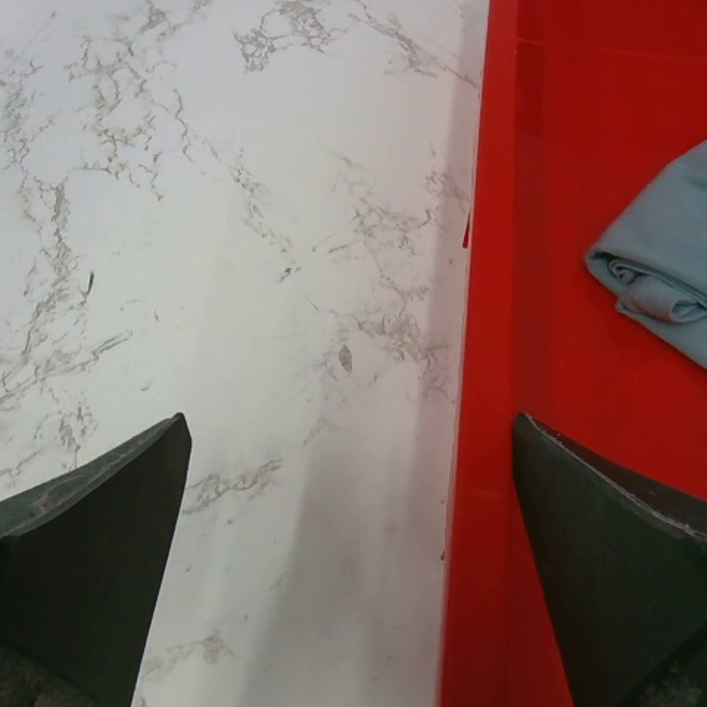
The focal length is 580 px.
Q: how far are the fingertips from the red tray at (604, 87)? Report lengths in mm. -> 320
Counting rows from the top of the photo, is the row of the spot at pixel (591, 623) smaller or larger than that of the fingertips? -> larger
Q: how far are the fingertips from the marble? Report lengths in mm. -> 194
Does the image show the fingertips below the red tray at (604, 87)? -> yes
